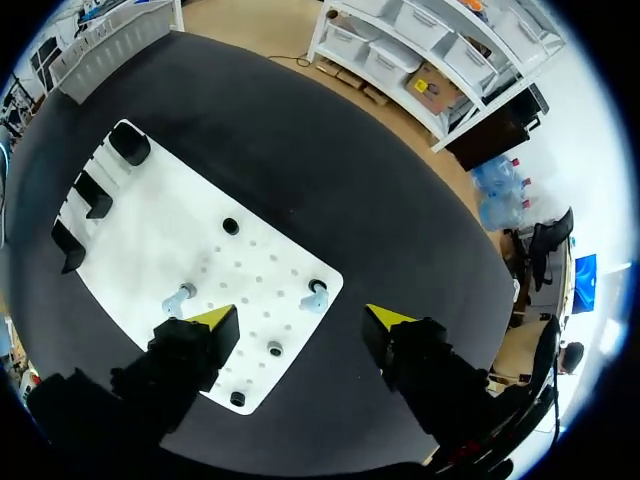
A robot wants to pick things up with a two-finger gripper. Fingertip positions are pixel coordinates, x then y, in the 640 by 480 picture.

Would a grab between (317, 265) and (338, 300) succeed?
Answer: No

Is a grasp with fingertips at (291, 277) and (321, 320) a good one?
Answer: Yes

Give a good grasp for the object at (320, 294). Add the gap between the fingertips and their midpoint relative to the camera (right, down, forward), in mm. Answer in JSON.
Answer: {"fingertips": [[296, 282], [318, 315]], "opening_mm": 30, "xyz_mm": [0, 49, 151]}

